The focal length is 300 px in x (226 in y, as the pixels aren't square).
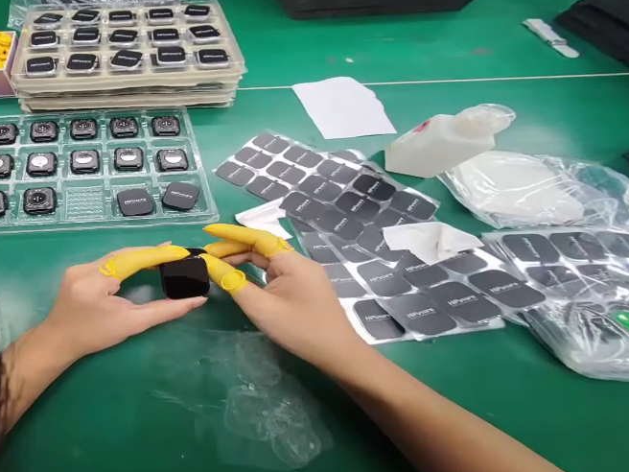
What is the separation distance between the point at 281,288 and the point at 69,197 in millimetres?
249

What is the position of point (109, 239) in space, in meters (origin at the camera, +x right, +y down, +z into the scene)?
(-0.195, 0.014, 0.289)

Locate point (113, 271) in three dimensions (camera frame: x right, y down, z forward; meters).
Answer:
(-0.125, 0.040, 0.193)

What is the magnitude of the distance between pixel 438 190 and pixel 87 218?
422 millimetres

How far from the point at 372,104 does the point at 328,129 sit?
0.086m

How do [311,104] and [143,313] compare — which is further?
[311,104]

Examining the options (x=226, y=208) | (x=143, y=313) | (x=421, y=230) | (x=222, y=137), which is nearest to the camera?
(x=143, y=313)

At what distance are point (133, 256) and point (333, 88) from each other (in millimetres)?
461

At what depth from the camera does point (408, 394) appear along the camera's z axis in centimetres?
28.1

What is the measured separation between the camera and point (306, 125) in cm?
48.0

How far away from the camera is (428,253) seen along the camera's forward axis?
449 millimetres

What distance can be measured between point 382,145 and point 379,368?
0.365 meters

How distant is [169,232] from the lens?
325 millimetres

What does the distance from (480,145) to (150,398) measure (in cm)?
45.9

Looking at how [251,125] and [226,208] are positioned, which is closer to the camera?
[226,208]

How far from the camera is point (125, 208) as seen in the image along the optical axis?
11.81 inches

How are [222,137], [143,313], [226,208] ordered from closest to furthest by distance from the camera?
[143,313]
[226,208]
[222,137]

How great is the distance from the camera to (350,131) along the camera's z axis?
496mm

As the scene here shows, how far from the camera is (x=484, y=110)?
41.9 centimetres

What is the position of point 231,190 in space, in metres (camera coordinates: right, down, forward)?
(-0.082, -0.068, 0.380)

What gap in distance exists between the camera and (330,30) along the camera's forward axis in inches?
24.23

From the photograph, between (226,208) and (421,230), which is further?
(421,230)

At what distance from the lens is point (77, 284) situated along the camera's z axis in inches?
7.19
